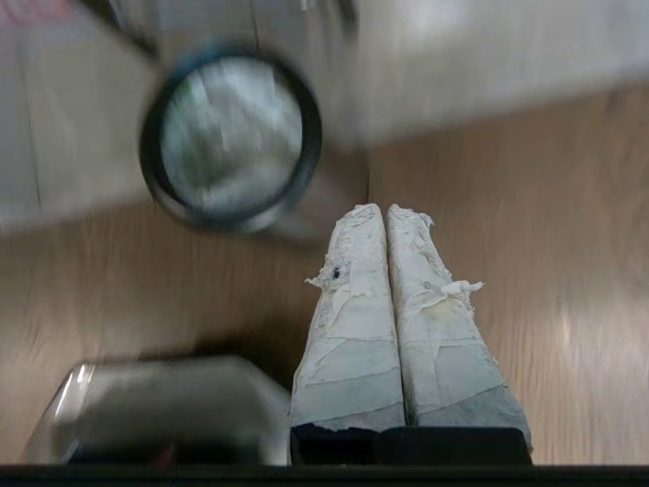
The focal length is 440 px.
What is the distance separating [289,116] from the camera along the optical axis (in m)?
0.484

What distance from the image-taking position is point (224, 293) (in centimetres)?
80.1

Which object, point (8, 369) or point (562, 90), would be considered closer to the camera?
point (562, 90)

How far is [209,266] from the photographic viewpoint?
81.0 cm

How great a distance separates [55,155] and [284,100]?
648 millimetres

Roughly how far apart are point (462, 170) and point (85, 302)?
2.449ft

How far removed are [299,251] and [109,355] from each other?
41.8 centimetres

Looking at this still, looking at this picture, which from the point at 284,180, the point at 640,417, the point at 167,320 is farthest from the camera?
the point at 167,320

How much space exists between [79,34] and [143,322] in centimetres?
59.7

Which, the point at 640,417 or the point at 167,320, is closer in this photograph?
the point at 640,417

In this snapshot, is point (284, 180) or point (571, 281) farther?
point (571, 281)

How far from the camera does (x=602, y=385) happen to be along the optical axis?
2.220 feet

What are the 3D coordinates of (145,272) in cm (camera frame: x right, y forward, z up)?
(-33.7, 83.8, -5.4)

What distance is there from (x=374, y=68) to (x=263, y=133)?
35.4cm

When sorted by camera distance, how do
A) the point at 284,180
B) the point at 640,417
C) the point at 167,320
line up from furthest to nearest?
the point at 167,320 → the point at 640,417 → the point at 284,180

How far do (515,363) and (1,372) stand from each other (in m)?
0.981

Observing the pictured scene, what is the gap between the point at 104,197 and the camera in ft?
2.843

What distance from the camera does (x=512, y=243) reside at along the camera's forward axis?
70.5 cm

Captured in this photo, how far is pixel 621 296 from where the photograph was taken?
0.674m

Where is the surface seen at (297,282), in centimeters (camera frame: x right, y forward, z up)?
(-4.6, 77.2, -6.8)

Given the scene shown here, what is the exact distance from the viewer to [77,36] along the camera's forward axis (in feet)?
2.967

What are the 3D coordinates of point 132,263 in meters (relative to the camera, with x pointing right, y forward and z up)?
(-0.363, 0.845, -0.038)

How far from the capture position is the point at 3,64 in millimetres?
889
